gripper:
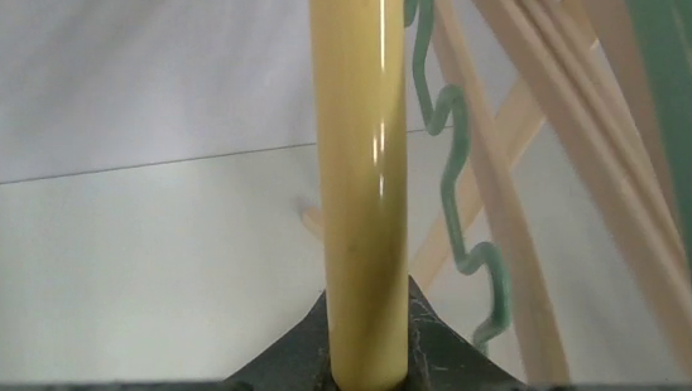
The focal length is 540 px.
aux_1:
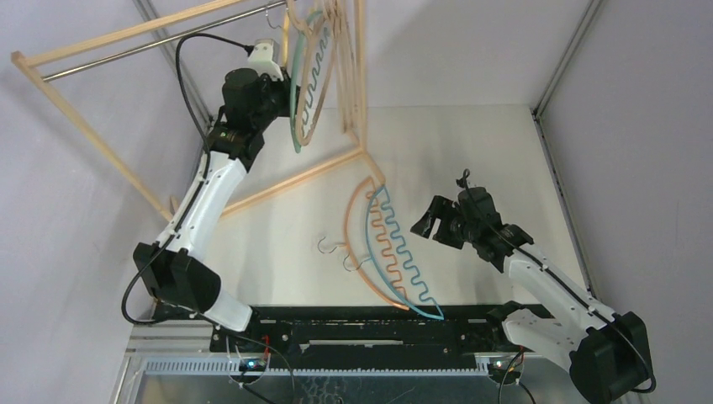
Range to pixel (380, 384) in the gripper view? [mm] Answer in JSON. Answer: {"estimate_mm": 83}
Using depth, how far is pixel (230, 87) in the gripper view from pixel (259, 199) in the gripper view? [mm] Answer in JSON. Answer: {"estimate_mm": 122}
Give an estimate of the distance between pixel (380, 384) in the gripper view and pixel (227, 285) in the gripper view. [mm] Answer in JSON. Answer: {"estimate_mm": 460}
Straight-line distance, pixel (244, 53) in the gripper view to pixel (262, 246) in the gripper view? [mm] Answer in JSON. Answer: {"estimate_mm": 187}
